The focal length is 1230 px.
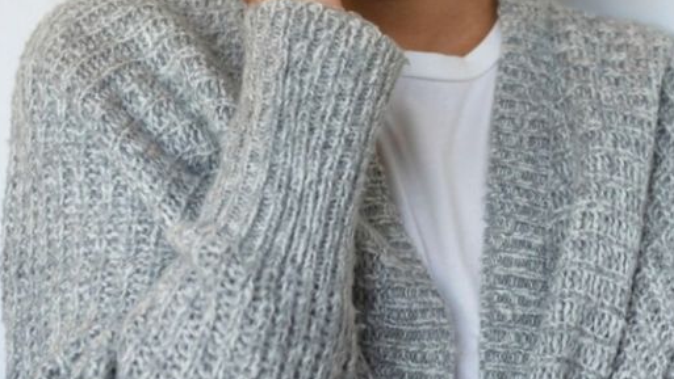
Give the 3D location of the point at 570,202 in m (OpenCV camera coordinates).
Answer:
(0.20, 0.01, 1.03)

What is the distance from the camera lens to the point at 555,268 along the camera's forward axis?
102 cm

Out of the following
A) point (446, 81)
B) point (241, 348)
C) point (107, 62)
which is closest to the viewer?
point (241, 348)

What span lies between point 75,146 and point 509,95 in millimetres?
389

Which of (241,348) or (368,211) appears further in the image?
(368,211)

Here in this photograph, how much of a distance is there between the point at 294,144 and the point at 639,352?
0.34 m

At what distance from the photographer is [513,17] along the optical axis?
1.14 meters

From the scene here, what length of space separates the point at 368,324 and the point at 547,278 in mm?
170

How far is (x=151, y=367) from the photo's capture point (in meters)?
0.81

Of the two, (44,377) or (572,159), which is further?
(572,159)

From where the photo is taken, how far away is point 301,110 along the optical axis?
0.86m

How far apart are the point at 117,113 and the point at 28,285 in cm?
15

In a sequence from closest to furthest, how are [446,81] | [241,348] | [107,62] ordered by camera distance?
[241,348]
[107,62]
[446,81]

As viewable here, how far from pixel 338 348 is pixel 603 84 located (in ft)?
1.27

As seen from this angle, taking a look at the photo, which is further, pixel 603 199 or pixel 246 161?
pixel 603 199

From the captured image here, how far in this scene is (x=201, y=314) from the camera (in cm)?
80

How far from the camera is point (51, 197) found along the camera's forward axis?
932 millimetres

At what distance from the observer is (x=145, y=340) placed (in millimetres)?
819

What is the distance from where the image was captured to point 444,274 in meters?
1.04

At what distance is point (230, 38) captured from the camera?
3.43 ft

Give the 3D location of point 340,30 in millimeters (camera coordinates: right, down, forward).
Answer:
(3, -116, 897)

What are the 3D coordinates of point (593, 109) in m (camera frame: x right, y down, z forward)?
(0.22, -0.07, 1.06)

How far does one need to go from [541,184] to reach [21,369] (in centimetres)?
45
